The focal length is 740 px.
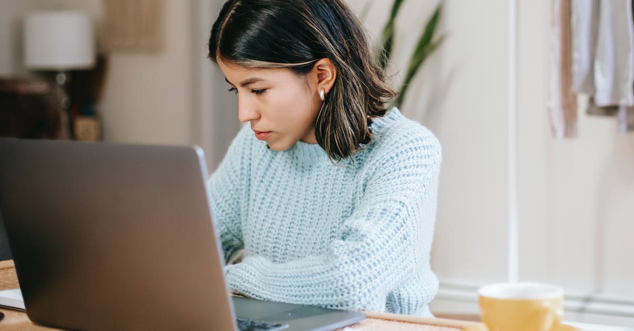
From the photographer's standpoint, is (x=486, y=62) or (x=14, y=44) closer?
(x=486, y=62)

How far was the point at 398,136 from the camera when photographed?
1.30 m

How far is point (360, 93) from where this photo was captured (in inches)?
53.4

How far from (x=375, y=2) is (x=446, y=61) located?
421 mm

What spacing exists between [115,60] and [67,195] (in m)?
3.48

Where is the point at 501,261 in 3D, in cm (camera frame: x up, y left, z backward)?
(-39, -74, -297)

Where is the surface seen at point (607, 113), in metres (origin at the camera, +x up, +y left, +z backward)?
(0.17, -0.95, -2.40)

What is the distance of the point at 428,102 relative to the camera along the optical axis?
3062 millimetres

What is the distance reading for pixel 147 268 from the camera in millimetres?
856

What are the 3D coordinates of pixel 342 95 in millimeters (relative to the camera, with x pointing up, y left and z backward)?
(126, -45, -1333)

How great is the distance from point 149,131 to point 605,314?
256 centimetres

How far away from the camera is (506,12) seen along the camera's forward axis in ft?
9.35

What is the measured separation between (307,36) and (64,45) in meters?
2.96

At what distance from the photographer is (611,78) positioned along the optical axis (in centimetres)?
230

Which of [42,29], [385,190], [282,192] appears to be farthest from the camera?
[42,29]

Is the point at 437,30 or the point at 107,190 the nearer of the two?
the point at 107,190

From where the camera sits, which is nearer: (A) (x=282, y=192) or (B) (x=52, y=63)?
(A) (x=282, y=192)

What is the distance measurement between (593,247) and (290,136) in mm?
1820

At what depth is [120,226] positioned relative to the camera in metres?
0.86

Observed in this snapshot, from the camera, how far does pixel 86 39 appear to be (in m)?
3.99

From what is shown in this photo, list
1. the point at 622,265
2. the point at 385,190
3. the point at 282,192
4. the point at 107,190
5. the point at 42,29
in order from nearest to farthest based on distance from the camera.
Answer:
the point at 107,190
the point at 385,190
the point at 282,192
the point at 622,265
the point at 42,29

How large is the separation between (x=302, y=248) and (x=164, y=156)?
2.17ft

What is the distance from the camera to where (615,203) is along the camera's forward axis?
2707 mm
